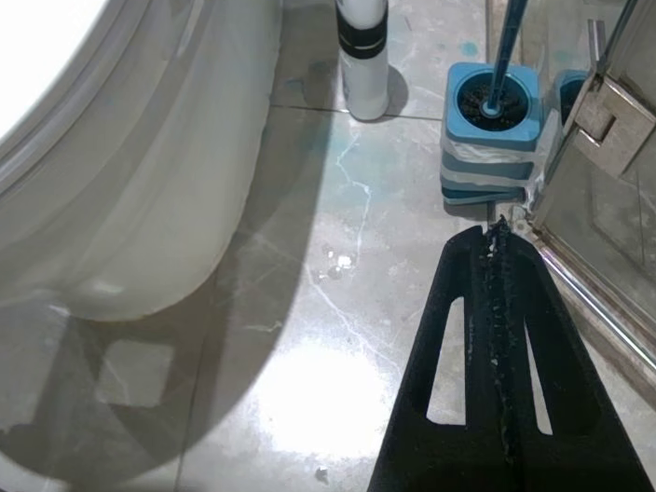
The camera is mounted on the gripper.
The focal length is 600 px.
the holder at (490, 141) distance from the metal hinge at (608, 122): 157 millimeters
depth to the holder at (490, 141): 615 millimeters
the metal hinge at (608, 122) camera range: 471 millimeters
pixel (73, 110) compared to pixel (340, 384), nearer: pixel (73, 110)
depth of pixel (272, 432): 687 millimeters
